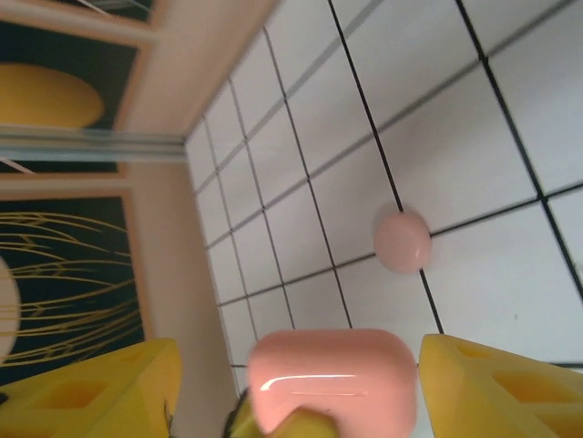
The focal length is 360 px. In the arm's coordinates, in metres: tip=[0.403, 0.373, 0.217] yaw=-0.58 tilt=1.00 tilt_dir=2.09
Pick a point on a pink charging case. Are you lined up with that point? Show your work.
Pink charging case: pixel (355, 376)
Going straight down, the gripper lands at: (576, 261)
Gap right in the picture ≈ -0.005 m
Gap up in the picture ≈ -0.015 m
Picture right, in the arm's axes = (cos(yaw), sin(yaw)) = (cos(-0.58), sin(-0.58)) = (0.836, -0.548)
Picture up, in the arm's axes = (-sin(yaw), cos(yaw)) = (0.548, 0.836)
Move = gap right × picture right + gap up × picture up = -0.005 × (0.836, -0.548) + (-0.015) × (0.548, 0.836) = (-0.012, -0.010) m
New position = tip + move = (0.403, 0.373) + (-0.012, -0.010) = (0.391, 0.363) m
Distance to move = √((-0.012)² + (-0.010)²) = 0.016 m
Lined up (within 0.02 m)? 0.016 < 0.02, so yes
